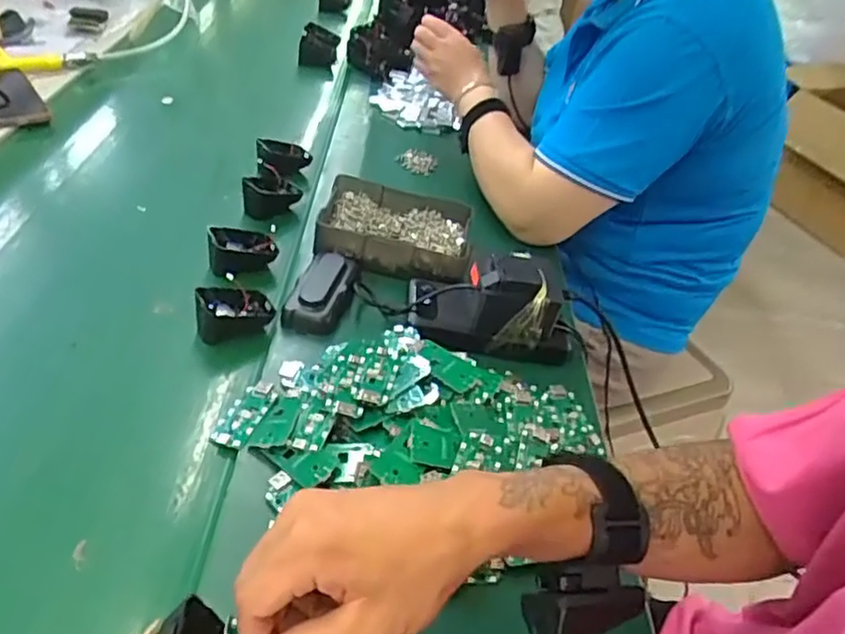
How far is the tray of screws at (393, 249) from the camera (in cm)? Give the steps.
Edge pixels: (318, 214), (471, 252)
True span ≈ 17.0 cm
Span in the image = √((471 - 318)² + (252 - 214)²) = 158 px
Focal length ≈ 660 px
Depth = focal length × true span / span in the image = 660 × 17.0 / 158 = 71.0 cm
